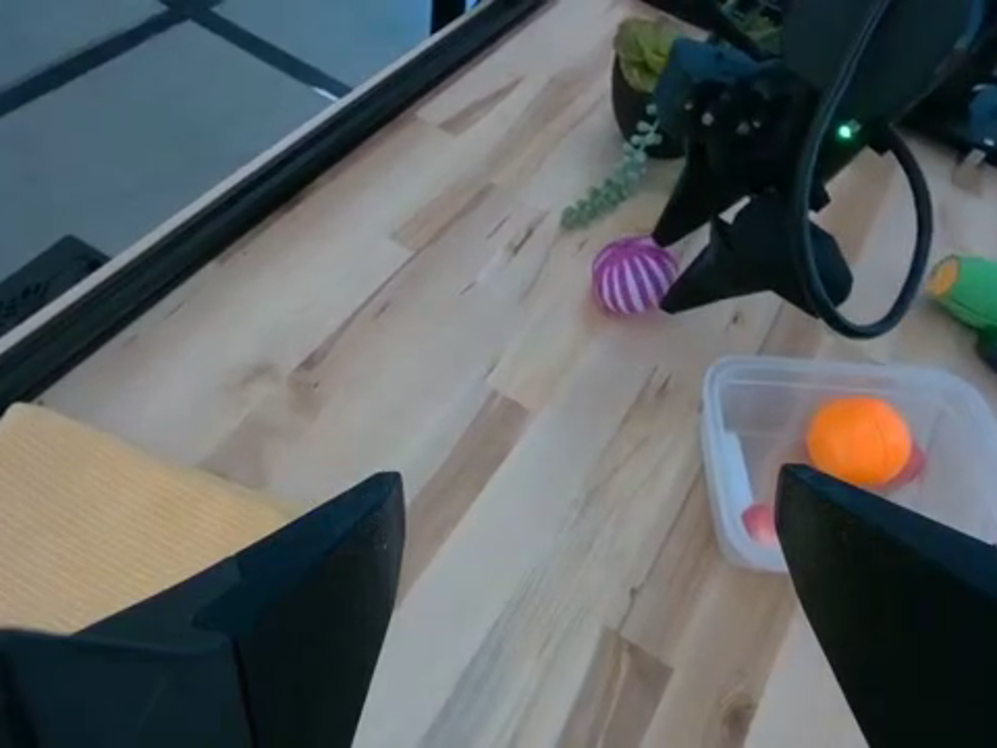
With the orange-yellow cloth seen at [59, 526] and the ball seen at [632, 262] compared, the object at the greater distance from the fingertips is the ball.
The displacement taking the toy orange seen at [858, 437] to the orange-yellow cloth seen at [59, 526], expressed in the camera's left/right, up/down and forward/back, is 39 centimetres left, 3 centimetres down and 8 centimetres back.
